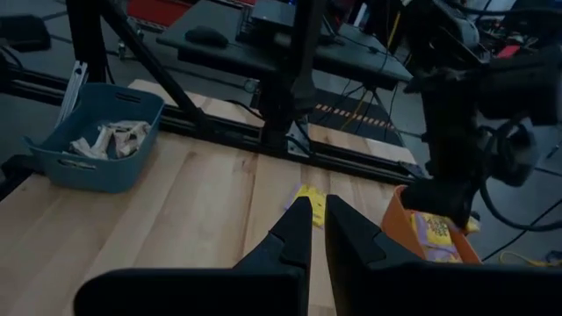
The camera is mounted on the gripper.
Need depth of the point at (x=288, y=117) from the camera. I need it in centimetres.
56 cm

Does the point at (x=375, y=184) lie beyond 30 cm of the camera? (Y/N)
Y

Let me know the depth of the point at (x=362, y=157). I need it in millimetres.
687 mm

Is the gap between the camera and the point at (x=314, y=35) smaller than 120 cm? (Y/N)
Y

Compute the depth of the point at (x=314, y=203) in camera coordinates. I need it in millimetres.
534 mm

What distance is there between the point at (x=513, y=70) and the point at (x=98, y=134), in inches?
24 in

